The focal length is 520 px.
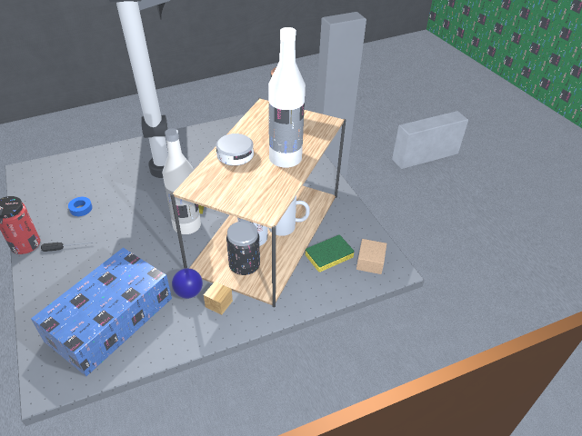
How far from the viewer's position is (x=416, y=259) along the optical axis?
2.359m

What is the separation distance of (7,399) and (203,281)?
1.093 metres

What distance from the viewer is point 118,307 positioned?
109.3 centimetres

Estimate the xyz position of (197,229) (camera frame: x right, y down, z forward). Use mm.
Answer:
(-252, 31, 1391)

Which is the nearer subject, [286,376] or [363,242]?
[363,242]

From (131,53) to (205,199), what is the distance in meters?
0.437

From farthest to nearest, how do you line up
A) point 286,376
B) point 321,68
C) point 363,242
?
point 321,68
point 286,376
point 363,242

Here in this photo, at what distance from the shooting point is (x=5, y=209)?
48.30 inches

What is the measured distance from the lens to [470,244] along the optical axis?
7.985 ft

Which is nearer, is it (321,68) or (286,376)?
(286,376)

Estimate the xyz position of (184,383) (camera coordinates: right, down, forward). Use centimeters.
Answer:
(-39.3, 61.1, 188.6)

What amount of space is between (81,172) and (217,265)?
1.916 ft

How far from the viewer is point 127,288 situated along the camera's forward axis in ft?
3.710

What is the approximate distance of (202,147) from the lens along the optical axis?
5.450 ft

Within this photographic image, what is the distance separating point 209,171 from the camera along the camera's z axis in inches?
45.55

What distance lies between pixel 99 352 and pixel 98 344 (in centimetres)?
2.5

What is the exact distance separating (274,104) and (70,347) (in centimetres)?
64.1

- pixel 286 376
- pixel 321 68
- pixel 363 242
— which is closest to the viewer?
pixel 363 242

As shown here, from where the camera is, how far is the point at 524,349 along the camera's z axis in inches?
31.01

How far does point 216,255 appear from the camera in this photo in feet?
4.321

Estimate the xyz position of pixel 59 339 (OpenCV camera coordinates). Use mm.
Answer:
(-468, 245, 1033)

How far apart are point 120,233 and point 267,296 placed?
45.1 cm
